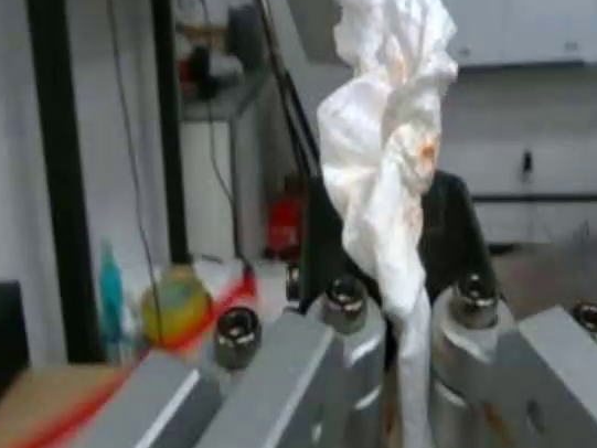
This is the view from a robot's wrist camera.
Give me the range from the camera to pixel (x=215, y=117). 1.815 m.
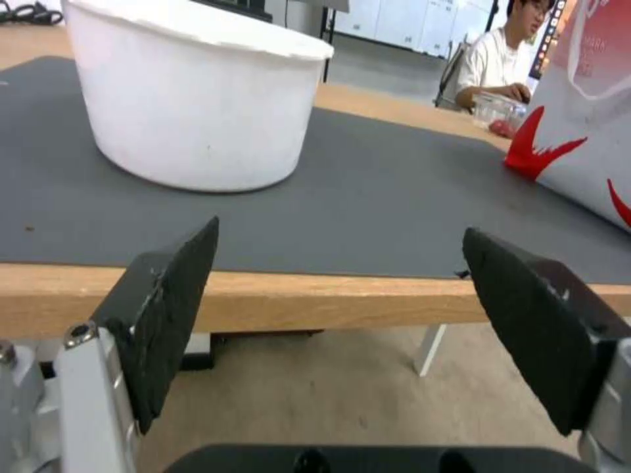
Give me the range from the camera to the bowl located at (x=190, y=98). 0.219 m.
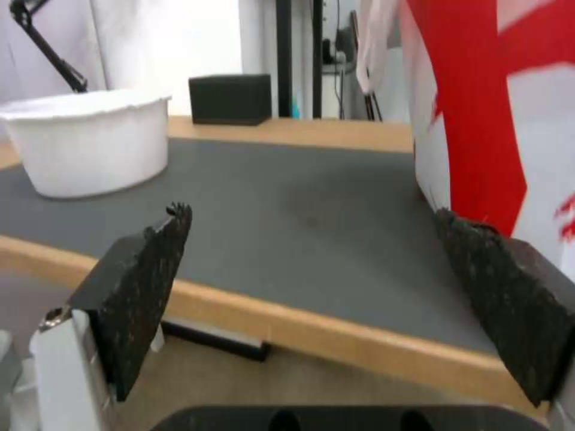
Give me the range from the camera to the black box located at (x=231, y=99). 0.779 m.
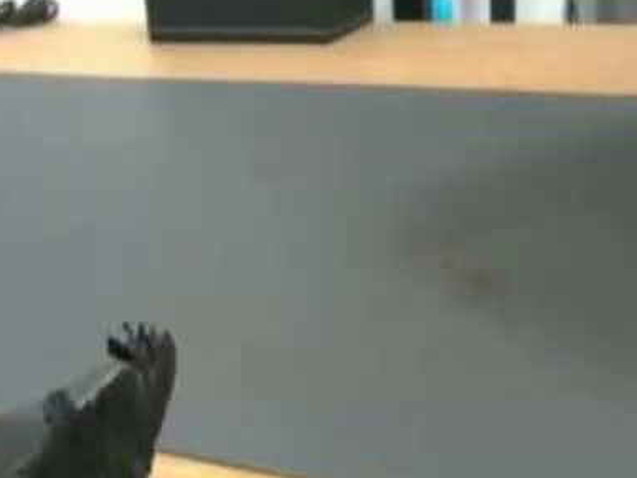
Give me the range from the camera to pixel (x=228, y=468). 0.259 m.
